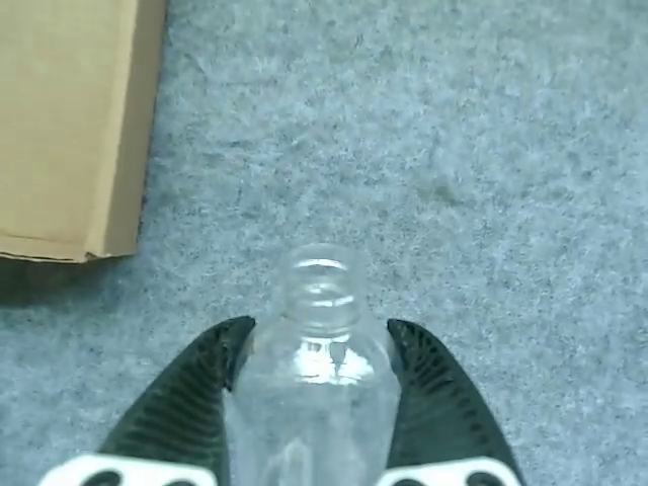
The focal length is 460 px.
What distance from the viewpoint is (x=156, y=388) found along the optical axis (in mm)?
92

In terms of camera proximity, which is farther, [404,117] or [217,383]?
[404,117]

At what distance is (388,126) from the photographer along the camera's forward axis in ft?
0.653

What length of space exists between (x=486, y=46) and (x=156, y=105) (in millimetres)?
145

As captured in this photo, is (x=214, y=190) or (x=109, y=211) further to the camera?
(x=214, y=190)

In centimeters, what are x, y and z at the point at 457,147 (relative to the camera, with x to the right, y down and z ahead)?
(5.4, -4.3, 20.3)

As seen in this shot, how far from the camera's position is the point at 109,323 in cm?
18.3

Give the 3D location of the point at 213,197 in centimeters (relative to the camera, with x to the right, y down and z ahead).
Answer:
(-5.1, -1.9, 18.9)

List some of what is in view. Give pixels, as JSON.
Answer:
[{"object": "clear bottle", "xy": [313, 380]}]

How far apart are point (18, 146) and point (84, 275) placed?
5.6 centimetres

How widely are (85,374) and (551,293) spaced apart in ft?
0.660

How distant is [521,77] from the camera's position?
0.208 metres

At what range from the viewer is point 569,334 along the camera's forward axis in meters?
0.210

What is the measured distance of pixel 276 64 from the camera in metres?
0.193

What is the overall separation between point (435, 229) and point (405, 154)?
3.6cm

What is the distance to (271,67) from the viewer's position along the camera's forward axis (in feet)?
0.632

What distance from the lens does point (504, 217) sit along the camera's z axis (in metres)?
0.206
